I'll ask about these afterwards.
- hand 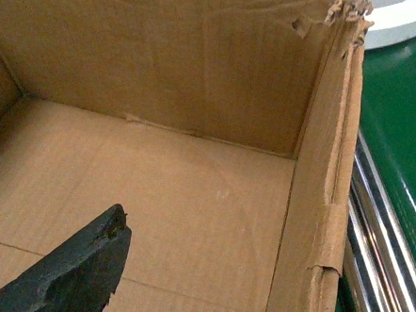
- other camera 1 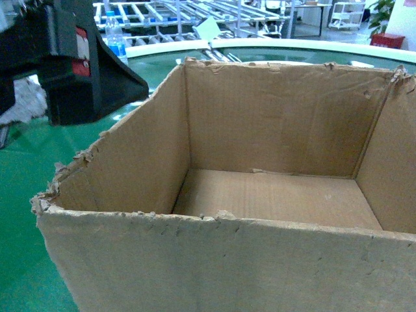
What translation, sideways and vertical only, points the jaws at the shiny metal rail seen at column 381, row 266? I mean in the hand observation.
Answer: right 4.0 inches, down 7.5 inches
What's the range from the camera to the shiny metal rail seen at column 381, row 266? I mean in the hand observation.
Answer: 12.7 inches
